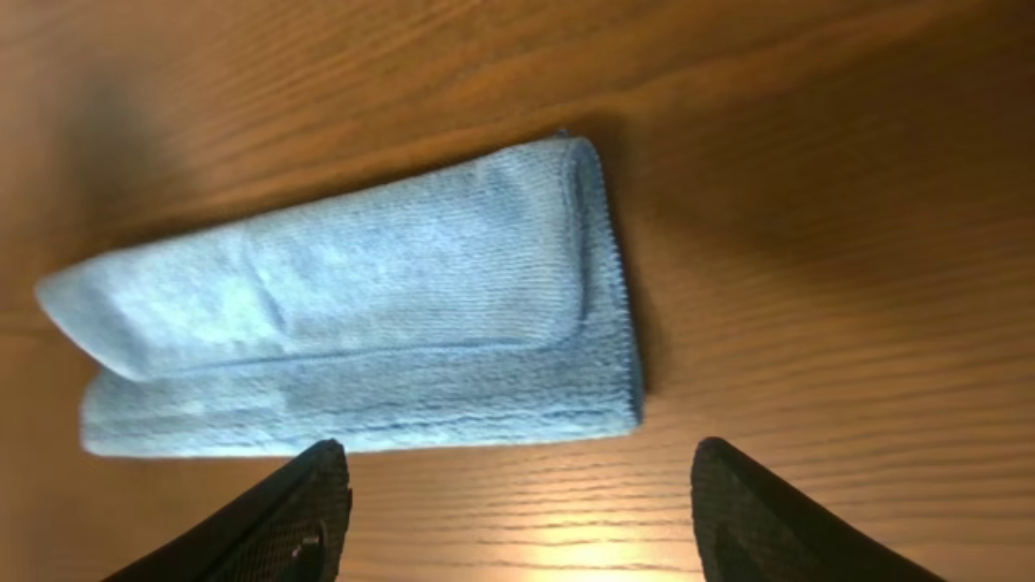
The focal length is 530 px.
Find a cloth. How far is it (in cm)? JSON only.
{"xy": [393, 316], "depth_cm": 21.5}
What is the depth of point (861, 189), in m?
0.16
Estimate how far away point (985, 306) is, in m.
0.15
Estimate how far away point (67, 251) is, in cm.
33.1
